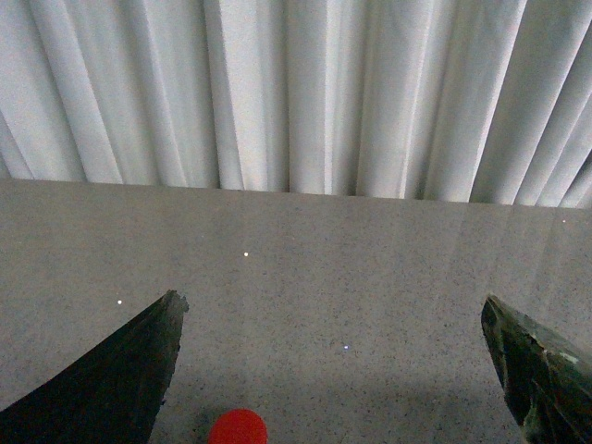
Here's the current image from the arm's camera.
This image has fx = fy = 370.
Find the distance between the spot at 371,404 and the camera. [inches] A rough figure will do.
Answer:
approx. 13 inches
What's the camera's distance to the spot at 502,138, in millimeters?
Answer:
approx. 608 millimeters
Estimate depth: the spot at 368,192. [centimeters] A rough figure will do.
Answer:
approx. 68 centimeters
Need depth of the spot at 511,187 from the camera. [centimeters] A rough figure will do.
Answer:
approx. 64 centimeters
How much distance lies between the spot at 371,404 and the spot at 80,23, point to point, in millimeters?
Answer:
approx. 667 millimeters
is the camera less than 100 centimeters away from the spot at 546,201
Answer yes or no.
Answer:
yes
